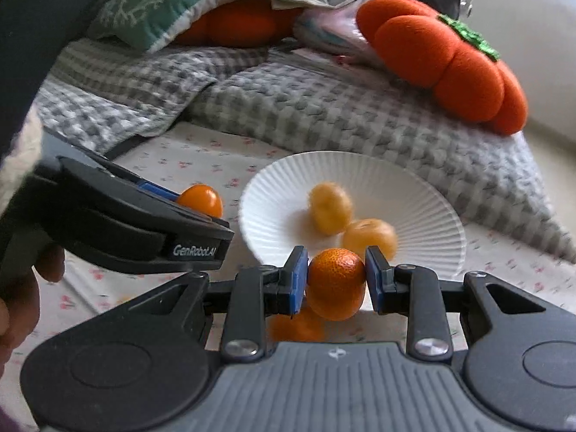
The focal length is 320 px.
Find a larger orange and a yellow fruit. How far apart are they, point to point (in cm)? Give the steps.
Larger orange: at (334, 292), depth ≈ 12.6 cm
Yellow fruit: at (329, 202), depth ≈ 29.5 cm
Gap across the image ≈ 2.5 cm
Depth gap = 29.5 − 12.6 = 16.9 cm
Straight-line distance = √(gap across the image² + depth gap²) = √(2.5² + 16.9²) = 17.1 cm
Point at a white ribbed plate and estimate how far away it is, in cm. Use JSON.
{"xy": [274, 216], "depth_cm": 29.7}
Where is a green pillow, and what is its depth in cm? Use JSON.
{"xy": [159, 4], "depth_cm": 43.2}
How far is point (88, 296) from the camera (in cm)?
19.9
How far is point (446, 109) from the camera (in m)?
0.48
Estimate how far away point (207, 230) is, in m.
0.11
